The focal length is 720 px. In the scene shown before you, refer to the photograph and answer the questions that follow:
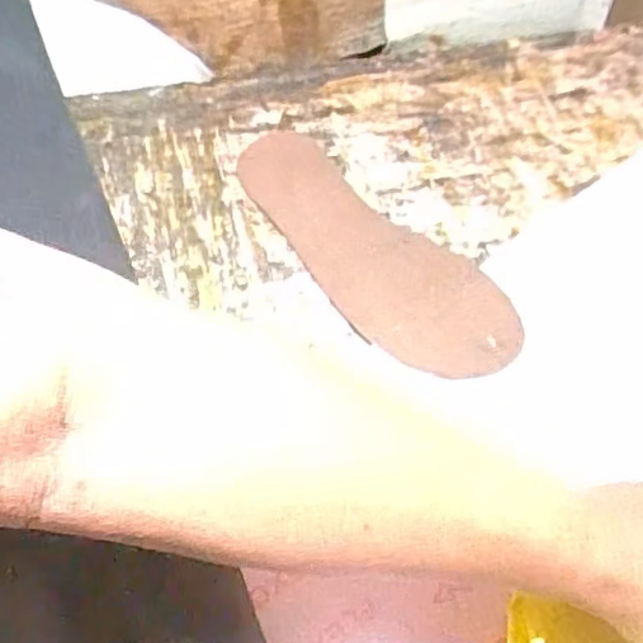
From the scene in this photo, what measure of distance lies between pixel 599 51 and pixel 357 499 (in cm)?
52.8

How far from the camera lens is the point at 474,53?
62.1cm

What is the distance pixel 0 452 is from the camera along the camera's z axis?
0.205 metres

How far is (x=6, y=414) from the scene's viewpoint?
0.202 m

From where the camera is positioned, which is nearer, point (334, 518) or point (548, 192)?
point (334, 518)

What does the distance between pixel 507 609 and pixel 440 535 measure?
0.156 m

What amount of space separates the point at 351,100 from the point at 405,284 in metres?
0.183

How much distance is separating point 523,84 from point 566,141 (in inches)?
2.67

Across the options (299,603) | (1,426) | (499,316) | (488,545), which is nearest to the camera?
(1,426)

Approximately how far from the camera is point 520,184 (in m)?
0.558

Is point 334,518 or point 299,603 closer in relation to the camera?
point 334,518

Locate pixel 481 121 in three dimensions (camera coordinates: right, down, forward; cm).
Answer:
(12.9, -16.2, 58.5)

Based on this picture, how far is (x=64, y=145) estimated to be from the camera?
1.693ft

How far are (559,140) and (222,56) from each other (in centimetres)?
30.0

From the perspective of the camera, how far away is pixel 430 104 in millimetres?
592

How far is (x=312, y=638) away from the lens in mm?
396

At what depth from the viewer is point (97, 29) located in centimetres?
62.8

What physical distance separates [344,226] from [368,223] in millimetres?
18

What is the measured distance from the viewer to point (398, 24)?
0.686 meters

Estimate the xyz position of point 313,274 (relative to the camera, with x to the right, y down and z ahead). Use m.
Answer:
(-0.005, -0.034, 0.519)

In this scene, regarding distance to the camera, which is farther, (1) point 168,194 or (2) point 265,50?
(2) point 265,50

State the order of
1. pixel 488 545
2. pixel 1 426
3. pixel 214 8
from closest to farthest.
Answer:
pixel 1 426
pixel 488 545
pixel 214 8

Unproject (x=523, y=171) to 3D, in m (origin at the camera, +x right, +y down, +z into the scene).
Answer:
(0.157, -0.116, 0.564)
